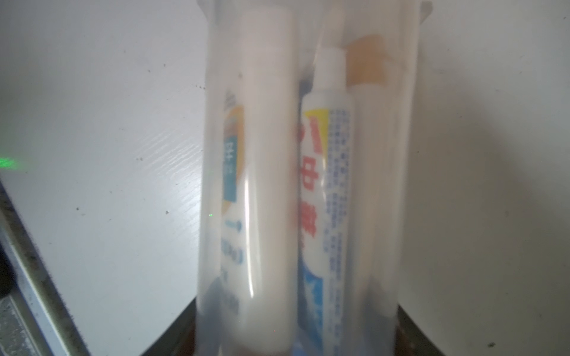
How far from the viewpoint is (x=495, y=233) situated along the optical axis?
13.3 centimetres

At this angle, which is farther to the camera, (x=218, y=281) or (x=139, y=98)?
(x=139, y=98)

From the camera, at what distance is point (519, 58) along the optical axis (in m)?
0.135

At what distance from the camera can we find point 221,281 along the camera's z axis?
11.6cm

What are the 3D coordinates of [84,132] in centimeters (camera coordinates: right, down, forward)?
(-14.0, -2.7, 13.6)

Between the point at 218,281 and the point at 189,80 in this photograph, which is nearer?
the point at 218,281

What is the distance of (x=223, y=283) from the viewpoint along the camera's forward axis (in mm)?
118

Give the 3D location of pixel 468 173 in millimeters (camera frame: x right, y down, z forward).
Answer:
(121, -1, 134)

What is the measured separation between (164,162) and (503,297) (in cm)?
24.1

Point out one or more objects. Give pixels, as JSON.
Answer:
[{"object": "white bottle", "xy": [265, 184]}, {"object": "orange-capped bottle", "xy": [367, 68]}, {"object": "printed tube", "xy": [327, 184]}, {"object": "clear jar", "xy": [210, 123]}]

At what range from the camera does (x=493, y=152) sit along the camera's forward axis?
134mm

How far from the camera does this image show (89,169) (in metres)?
0.136

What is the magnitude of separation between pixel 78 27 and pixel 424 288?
11.34 inches

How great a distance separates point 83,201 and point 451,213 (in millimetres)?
248

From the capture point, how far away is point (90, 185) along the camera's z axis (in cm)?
13.6

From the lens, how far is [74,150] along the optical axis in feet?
0.446

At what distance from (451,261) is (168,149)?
202 millimetres
